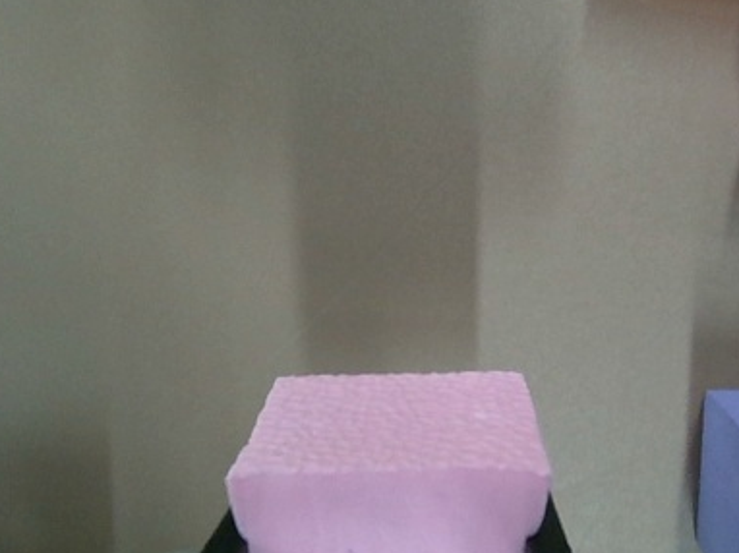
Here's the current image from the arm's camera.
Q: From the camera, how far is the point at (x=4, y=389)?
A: 30.4cm
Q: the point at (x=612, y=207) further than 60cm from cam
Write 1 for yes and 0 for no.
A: 0
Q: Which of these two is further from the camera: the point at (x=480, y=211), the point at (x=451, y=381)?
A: The point at (x=480, y=211)
